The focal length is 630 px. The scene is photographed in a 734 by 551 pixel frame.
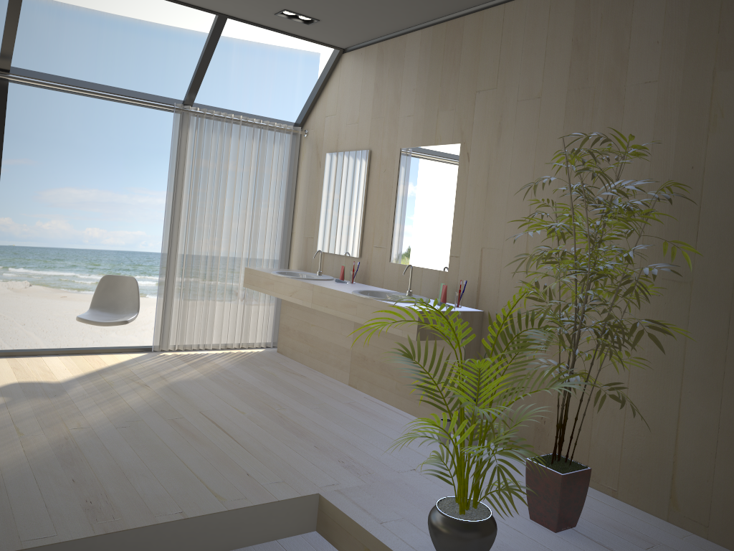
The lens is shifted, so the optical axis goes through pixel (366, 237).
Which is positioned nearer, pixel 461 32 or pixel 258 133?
pixel 461 32

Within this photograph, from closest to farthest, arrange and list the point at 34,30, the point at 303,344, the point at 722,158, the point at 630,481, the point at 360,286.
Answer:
1. the point at 722,158
2. the point at 630,481
3. the point at 360,286
4. the point at 303,344
5. the point at 34,30

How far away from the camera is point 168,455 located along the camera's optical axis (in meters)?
3.16

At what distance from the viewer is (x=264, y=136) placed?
576cm

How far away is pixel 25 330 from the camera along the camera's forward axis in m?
14.0

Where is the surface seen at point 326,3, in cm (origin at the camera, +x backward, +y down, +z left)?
(-442, -163, 28)

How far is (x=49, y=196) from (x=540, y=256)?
13914 millimetres

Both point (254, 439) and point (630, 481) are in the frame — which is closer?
point (630, 481)

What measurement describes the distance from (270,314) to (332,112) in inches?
76.5

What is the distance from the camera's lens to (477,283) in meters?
4.04

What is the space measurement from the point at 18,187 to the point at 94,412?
39.0ft

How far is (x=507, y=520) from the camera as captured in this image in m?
2.79

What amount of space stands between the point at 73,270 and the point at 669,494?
14.0 meters

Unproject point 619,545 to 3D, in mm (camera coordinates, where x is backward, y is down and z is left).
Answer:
(-2655, 1289, -1057)

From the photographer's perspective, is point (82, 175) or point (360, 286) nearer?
point (360, 286)

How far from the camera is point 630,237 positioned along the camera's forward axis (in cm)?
320

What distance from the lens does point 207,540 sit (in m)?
2.58

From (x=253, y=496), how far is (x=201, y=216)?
3.12 m

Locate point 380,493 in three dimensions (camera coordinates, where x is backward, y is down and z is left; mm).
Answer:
(-2953, 1190, -65)

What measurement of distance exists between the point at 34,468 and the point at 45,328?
1272 cm

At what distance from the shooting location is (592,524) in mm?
2831

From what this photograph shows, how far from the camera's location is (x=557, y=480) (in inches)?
106

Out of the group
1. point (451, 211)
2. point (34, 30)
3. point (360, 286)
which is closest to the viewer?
point (451, 211)
